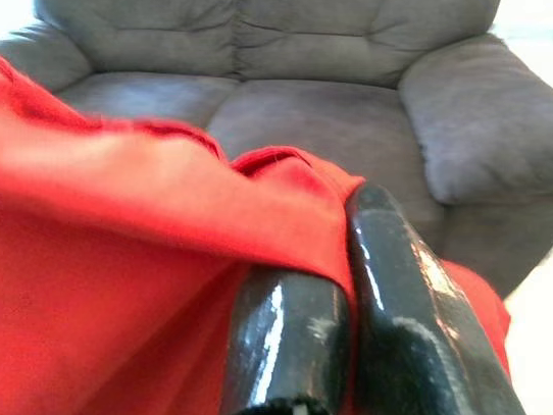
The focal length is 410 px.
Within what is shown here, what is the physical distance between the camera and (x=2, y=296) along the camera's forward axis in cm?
9.0

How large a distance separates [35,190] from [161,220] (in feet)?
0.10

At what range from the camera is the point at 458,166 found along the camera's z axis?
0.70 meters

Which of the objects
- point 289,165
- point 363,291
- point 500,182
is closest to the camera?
point 363,291

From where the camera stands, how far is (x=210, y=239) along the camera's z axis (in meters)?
0.06

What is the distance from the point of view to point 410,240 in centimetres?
6.5

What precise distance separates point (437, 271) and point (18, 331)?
8.8cm

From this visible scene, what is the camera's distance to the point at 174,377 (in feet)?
0.28

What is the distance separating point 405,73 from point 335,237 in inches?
42.80

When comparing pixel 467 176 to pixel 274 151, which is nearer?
pixel 274 151

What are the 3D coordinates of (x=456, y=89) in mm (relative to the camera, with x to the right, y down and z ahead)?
(375, -247, 856)

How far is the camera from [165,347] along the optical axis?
8.5 cm

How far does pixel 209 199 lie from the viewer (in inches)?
2.71

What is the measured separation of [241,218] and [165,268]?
2.3 centimetres

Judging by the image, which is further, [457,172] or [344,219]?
[457,172]

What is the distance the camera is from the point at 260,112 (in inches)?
35.97

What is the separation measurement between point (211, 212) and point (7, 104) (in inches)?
2.69

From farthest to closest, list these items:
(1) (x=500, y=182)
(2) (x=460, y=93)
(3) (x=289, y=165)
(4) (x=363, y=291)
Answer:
(2) (x=460, y=93)
(1) (x=500, y=182)
(3) (x=289, y=165)
(4) (x=363, y=291)

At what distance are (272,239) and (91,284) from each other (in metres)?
0.05

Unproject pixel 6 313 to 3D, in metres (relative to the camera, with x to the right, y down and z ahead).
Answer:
(-0.061, 0.024, 0.090)

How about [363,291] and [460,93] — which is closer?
[363,291]

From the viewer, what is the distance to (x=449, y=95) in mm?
855

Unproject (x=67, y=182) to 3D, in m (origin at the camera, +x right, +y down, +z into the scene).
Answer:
(-0.039, -0.005, 0.075)
